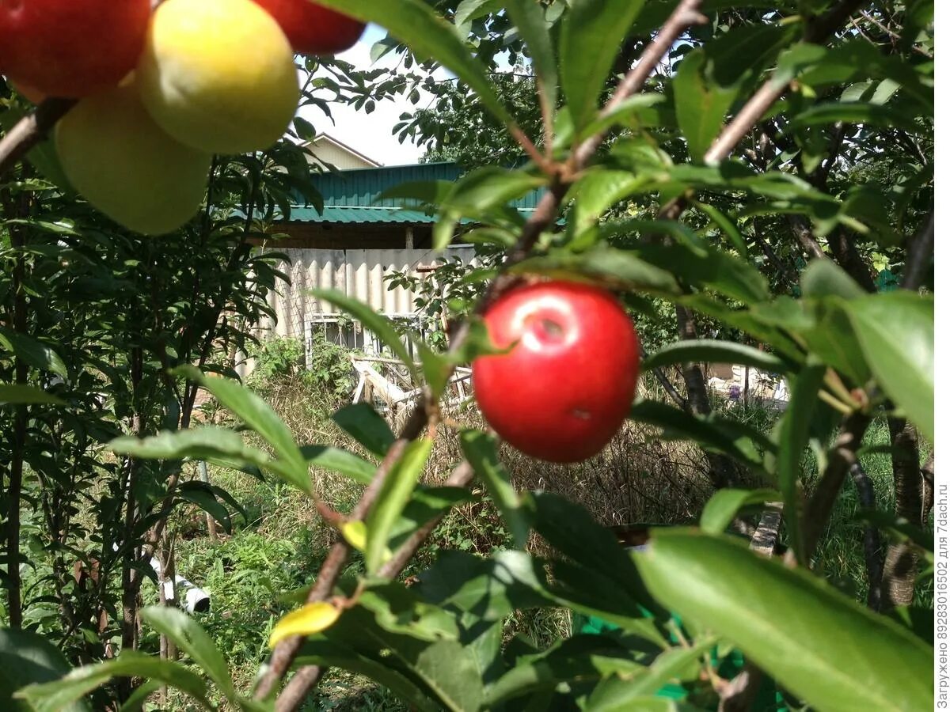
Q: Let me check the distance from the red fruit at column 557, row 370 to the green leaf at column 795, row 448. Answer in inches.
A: 2.7 inches
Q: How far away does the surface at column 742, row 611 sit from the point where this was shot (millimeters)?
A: 299 millimeters
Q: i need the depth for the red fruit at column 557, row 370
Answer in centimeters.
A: 32.1 centimeters
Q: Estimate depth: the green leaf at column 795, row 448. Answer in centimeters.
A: 32.2 centimeters
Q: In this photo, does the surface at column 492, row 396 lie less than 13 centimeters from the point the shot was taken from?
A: no
